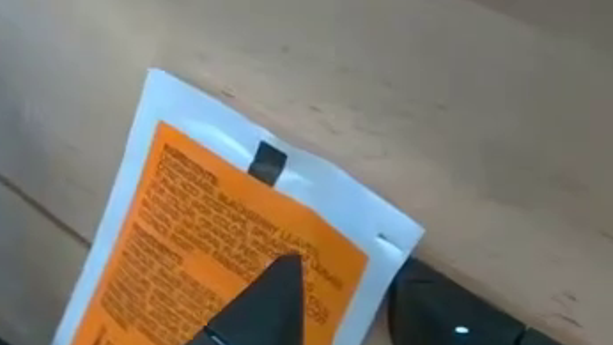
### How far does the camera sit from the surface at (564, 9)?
0.099m

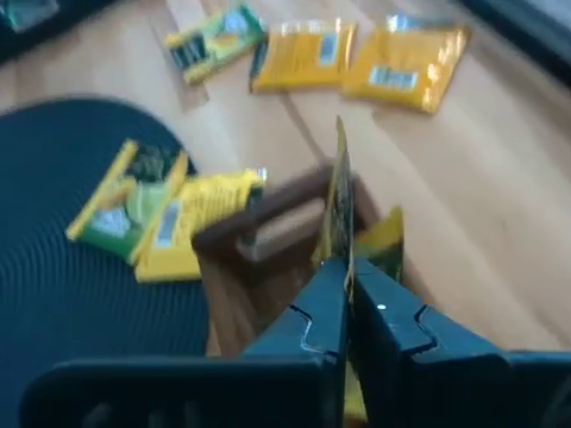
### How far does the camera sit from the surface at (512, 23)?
0.221m

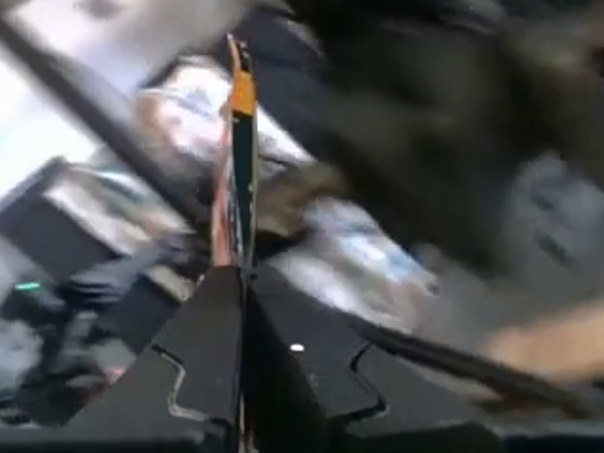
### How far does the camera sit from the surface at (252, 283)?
0.097m

